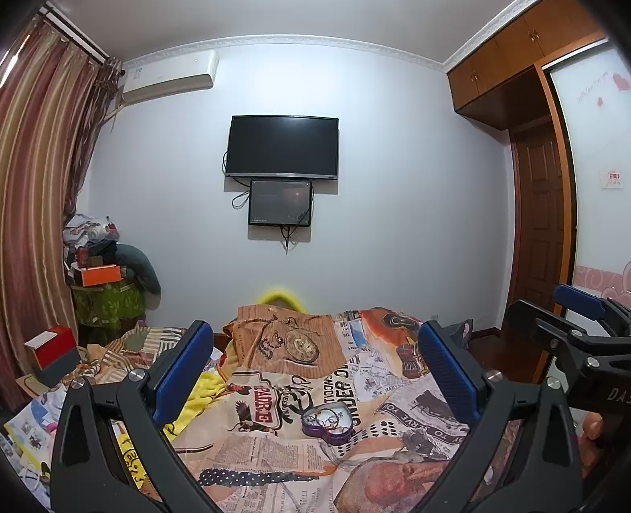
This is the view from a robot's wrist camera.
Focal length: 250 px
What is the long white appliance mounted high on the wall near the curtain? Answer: An air conditioner
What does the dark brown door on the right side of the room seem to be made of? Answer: It seems to be made of wood.
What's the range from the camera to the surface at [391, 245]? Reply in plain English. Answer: From the look of it, the surface at [391, 245] is 1.69 m from the camera.
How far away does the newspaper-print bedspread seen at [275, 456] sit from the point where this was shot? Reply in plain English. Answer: In this image, the depth of the newspaper-print bedspread seen at [275, 456] is roughly 0.31 m.
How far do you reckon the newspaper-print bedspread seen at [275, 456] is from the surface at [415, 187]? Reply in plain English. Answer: Between the newspaper-print bedspread seen at [275, 456] and the surface at [415, 187], the distance is 1.78 m.
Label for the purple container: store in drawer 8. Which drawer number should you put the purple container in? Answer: It should go in drawer 8.
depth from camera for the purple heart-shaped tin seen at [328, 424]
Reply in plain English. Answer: In this image, the depth of the purple heart-shaped tin seen at [328, 424] is roughly 0.39 m.
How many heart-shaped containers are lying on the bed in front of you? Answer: One
